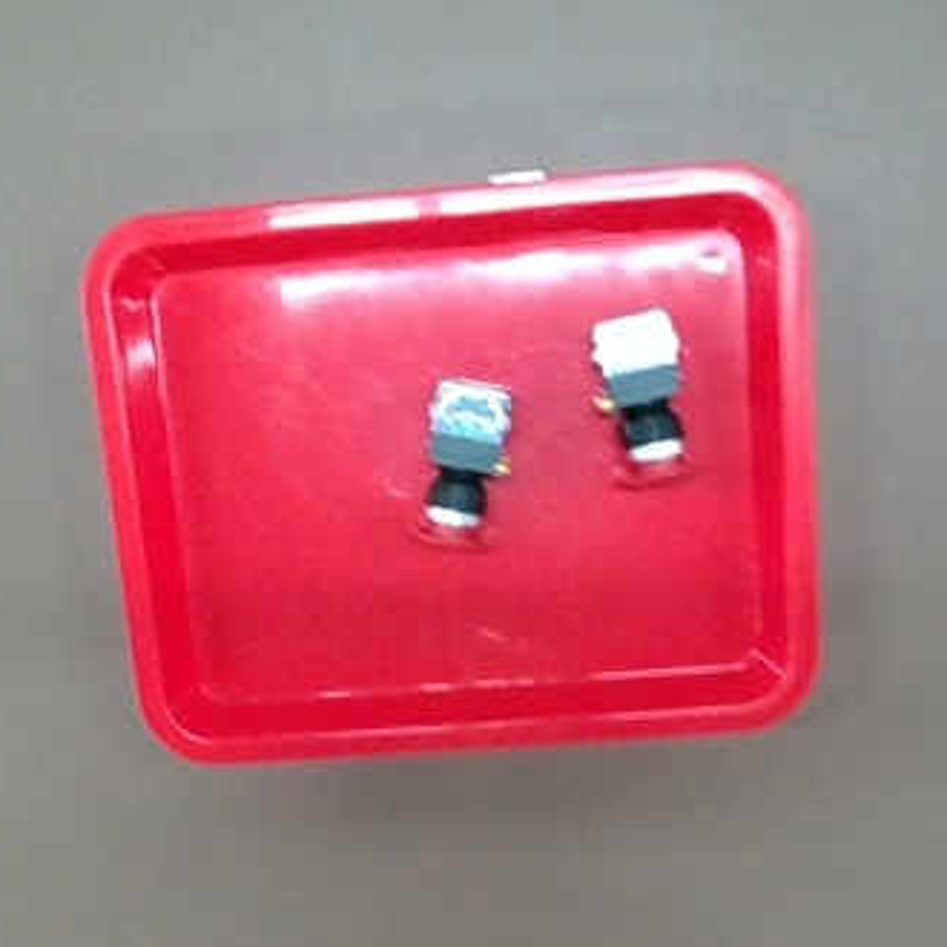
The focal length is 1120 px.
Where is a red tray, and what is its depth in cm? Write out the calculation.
Position in the image: (276, 340)
Edge pixels: (112, 491), (811, 441)
Apparent span = √((811 − 112)² + (491 − 441)²) = 701 px
Actual span ≈ 33.2 cm
Distance = focal length × actual span ÷ apparent span = 1120 × 33.2 ÷ 701 = 53.0 cm
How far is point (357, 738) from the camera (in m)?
0.553
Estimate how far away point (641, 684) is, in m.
0.561
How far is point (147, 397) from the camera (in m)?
0.542
